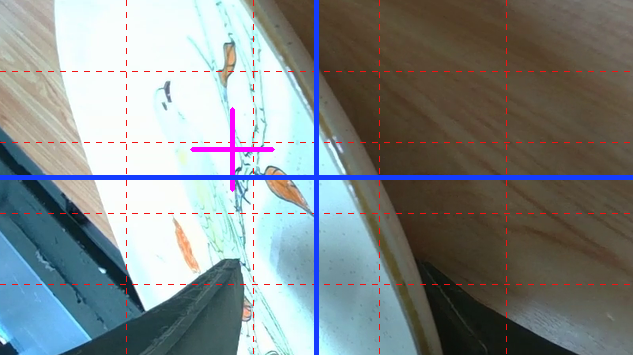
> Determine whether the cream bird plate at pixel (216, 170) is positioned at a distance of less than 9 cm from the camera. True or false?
false
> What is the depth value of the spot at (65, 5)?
18.2 cm
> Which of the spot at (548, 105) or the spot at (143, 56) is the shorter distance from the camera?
the spot at (548, 105)
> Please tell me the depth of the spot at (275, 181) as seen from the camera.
13.9 cm
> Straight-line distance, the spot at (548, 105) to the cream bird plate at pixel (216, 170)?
10.0 cm
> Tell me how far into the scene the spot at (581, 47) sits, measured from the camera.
10.0 cm
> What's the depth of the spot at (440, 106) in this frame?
12.5 cm
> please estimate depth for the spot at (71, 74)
20.5 cm
